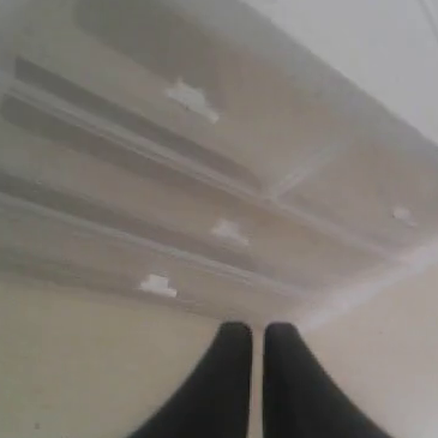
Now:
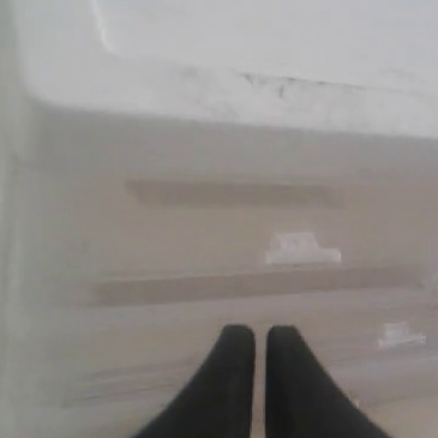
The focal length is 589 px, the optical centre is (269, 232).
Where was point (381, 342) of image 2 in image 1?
[214, 230]
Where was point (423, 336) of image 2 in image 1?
[246, 245]
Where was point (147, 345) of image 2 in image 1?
[40, 138]
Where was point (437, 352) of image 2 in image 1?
[251, 269]
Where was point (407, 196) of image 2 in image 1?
[275, 93]
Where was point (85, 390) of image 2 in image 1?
out of view
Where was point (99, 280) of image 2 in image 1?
[37, 50]
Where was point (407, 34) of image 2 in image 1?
out of view
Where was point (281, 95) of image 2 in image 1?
out of view
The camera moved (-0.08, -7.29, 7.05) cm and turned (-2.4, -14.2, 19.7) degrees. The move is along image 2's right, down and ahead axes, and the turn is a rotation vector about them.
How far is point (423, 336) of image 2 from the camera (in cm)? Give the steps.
In image 1: (246, 245)
Lens distortion: small
Without the rotation = (246, 245) rotated by (2.4, 14.2, -19.7) degrees = (393, 203)
Disparity in y = 203 - 336 = -133 px
Pixels from centre = 203 - 232 = -29 px
Depth = (focal length · move down - pixels from centre · move ahead) / disparity = (589 · (-7.29) - (-29) · 7.05) / (-133) = (-4293.81 - (-204.45)) / (-133) = -4089.36 / (-133) = 30.7 cm
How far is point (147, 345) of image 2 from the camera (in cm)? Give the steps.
In image 1: (40, 138)
Lens distortion: small
Without the rotation = (40, 138) rotated by (2.4, 14.2, -19.7) degrees = (172, 174)
Disparity in y = 174 - 345 = -171 px
Pixels from centre = 174 - 232 = -58 px
Depth = (focal length · move down - pixels from centre · move ahead) / disparity = (589 · (-7.29) - (-58) · 7.05) / (-171) = (-4293.81 - (-408.9)) / (-171) = -3884.91 / (-171) = 22.7 cm
